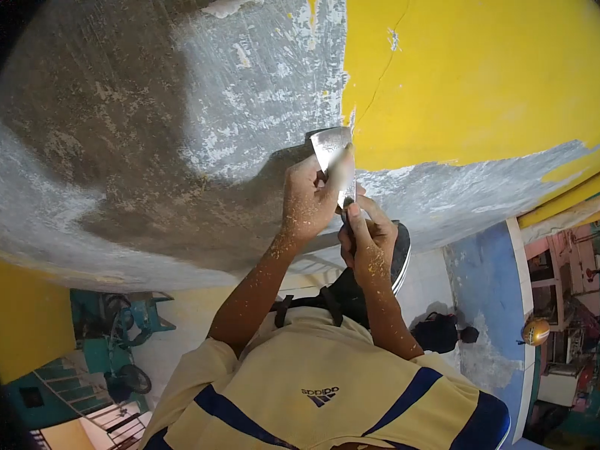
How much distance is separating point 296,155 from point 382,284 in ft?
0.70

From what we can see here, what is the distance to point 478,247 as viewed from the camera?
1.94 metres

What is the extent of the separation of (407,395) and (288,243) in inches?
9.16

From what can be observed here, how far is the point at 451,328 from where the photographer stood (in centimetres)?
191.2

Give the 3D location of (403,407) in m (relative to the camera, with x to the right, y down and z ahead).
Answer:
(0.101, 0.187, 0.162)

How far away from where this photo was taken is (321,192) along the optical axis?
0.27m

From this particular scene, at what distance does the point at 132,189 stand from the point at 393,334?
48.9 cm

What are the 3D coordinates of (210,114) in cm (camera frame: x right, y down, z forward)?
(-9.3, -11.2, 20.3)

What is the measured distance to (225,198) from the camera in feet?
1.33

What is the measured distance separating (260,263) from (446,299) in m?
3.11

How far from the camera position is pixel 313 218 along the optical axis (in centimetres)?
26.9

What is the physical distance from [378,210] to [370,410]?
248 millimetres

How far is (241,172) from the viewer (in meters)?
0.33

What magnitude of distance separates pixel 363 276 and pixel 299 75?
0.26m

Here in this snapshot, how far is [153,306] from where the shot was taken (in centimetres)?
224.0

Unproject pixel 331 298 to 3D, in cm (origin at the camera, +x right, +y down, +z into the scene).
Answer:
(8.2, 19.5, 58.5)

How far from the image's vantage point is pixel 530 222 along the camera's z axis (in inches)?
54.59

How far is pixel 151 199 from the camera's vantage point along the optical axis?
34.5 centimetres
